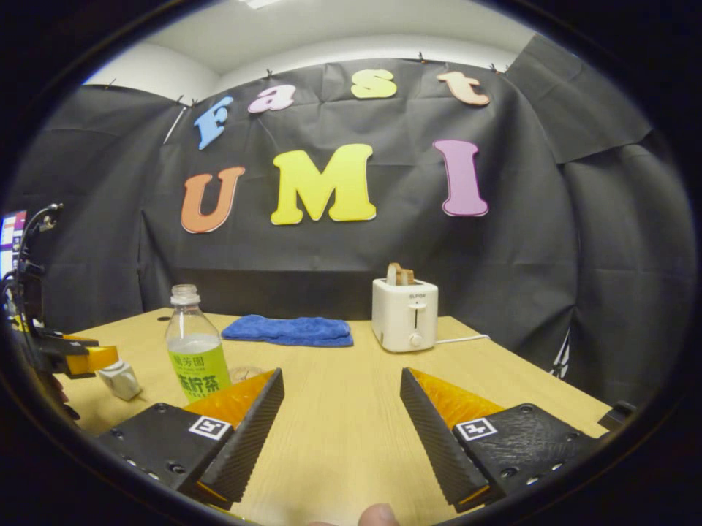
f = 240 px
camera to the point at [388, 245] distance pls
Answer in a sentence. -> Measured from the camera, the point at [388, 245] is 0.746m away.
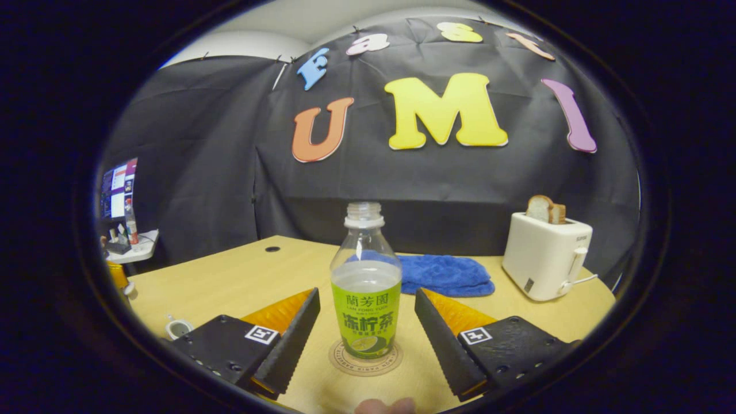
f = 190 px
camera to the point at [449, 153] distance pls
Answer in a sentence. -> Measured from the camera, the point at [449, 153] is 0.475m away.
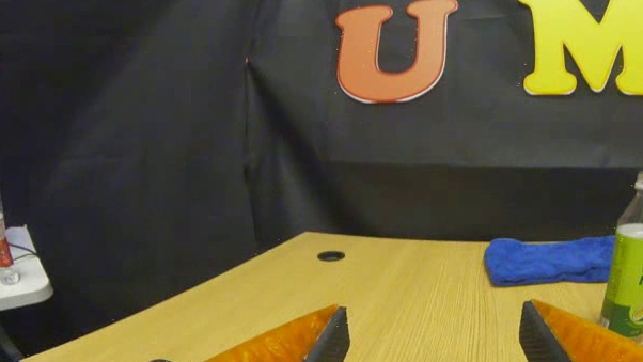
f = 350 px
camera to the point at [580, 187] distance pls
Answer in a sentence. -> Measured from the camera, the point at [580, 187] is 0.484m away.
